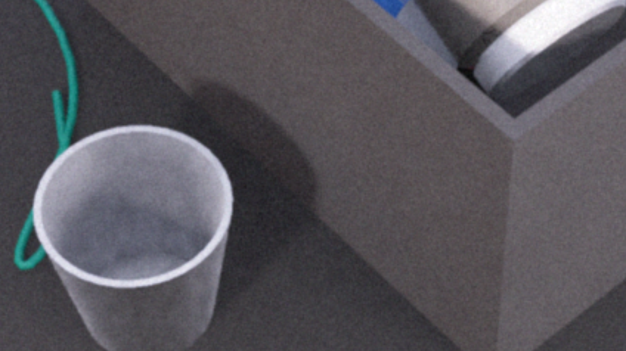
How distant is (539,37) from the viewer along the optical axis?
0.848 m

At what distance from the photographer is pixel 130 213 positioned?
948 mm

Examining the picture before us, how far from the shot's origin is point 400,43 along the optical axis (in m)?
0.819

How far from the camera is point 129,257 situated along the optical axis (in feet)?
3.163

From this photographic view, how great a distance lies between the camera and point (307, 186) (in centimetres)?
97.0

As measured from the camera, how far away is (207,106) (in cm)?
101.4

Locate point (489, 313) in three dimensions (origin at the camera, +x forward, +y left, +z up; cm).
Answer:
(89.1, -7.4, -5.8)

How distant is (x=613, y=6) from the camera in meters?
0.861

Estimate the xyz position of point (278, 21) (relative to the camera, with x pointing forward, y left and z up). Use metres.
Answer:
(0.896, 0.015, 0.065)

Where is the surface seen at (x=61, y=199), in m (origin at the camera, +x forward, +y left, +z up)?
(0.913, 0.108, -0.010)

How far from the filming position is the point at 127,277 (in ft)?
3.141

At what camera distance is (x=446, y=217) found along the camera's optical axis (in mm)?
872
